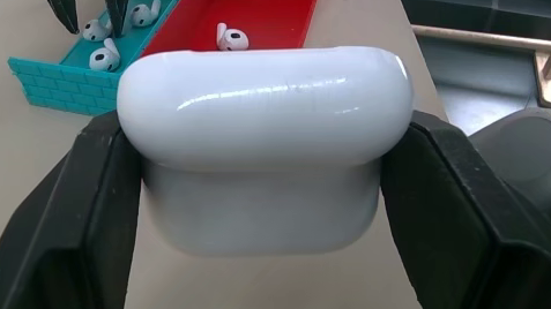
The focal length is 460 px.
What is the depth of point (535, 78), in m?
1.267
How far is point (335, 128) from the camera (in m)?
0.073
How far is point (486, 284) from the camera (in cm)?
6.2
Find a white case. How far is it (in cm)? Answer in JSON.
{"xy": [268, 145], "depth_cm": 7.5}
